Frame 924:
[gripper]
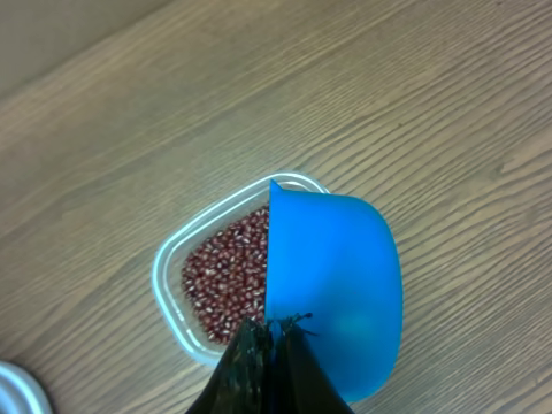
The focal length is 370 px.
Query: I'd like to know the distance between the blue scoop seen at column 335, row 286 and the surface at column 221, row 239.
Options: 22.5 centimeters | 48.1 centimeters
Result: 22.5 centimeters
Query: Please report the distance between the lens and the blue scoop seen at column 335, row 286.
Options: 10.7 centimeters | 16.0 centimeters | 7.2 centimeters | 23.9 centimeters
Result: 10.7 centimeters
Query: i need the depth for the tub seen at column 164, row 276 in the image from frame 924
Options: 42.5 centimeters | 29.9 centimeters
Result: 29.9 centimeters
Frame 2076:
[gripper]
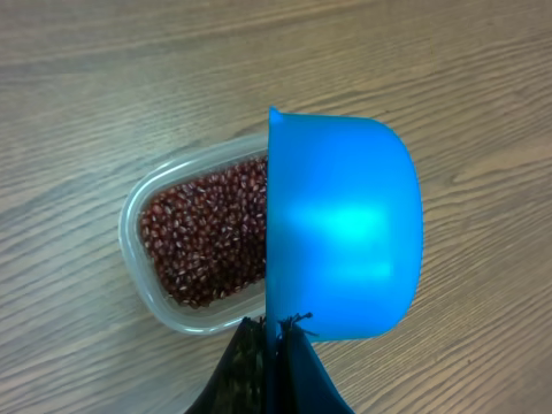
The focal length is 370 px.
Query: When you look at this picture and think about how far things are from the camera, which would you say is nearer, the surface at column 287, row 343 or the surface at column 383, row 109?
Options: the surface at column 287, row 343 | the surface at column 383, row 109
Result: the surface at column 287, row 343
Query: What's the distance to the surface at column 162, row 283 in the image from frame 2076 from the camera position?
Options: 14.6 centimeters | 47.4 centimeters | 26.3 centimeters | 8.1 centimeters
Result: 26.3 centimeters
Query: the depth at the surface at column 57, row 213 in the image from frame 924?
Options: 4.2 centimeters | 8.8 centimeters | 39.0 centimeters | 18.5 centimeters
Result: 39.0 centimeters
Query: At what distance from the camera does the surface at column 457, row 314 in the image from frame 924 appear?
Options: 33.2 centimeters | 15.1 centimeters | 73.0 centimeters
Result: 33.2 centimeters
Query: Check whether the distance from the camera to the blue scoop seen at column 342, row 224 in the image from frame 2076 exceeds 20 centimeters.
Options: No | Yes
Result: No
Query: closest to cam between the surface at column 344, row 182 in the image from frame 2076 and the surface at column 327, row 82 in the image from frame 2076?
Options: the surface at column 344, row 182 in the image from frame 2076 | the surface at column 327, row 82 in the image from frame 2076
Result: the surface at column 344, row 182 in the image from frame 2076
